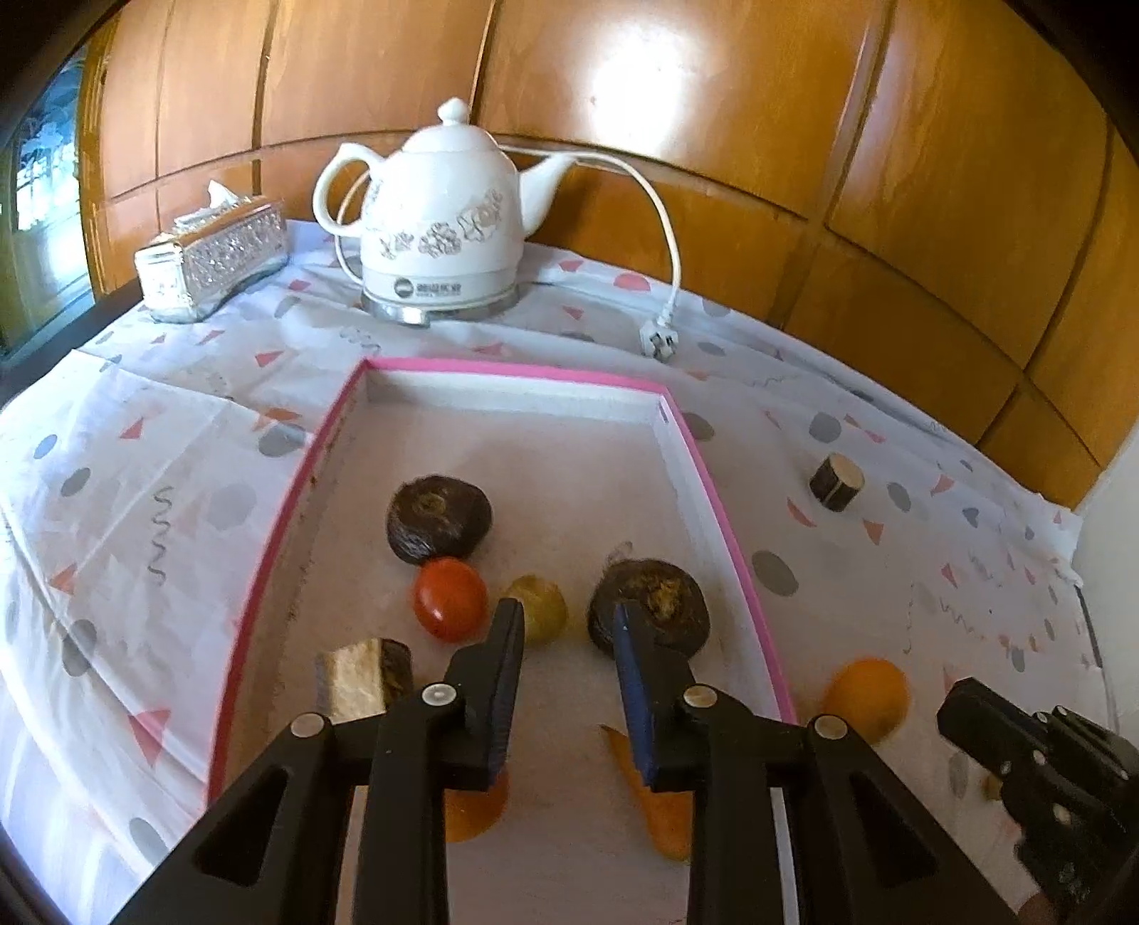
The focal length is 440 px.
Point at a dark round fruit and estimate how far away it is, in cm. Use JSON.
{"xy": [436, 515], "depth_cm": 16.7}
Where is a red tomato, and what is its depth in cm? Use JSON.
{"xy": [448, 592], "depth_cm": 14.3}
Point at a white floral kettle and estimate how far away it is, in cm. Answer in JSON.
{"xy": [448, 213], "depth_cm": 27.2}
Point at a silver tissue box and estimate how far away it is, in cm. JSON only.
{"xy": [255, 252], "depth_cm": 34.3}
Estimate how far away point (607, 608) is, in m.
0.156
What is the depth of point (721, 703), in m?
0.075
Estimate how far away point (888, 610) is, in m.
0.214
